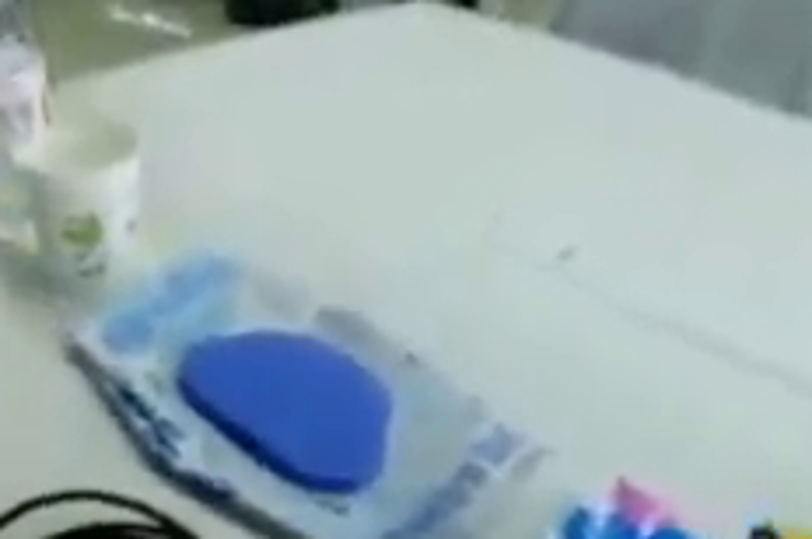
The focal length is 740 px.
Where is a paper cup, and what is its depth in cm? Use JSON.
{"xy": [78, 173], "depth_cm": 37.1}
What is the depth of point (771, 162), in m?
0.662
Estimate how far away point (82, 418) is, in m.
0.326
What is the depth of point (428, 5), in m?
1.122
